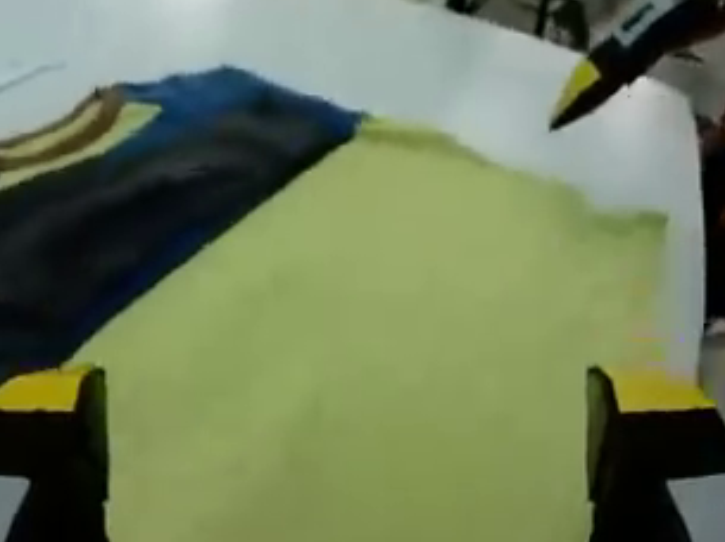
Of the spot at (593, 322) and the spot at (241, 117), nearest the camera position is the spot at (593, 322).
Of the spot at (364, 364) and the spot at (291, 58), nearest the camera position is the spot at (364, 364).
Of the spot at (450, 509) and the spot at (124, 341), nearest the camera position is the spot at (450, 509).
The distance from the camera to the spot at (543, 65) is 507 mm.
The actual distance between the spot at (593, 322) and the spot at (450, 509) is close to 131 mm.
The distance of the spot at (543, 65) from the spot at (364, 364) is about 439 mm.
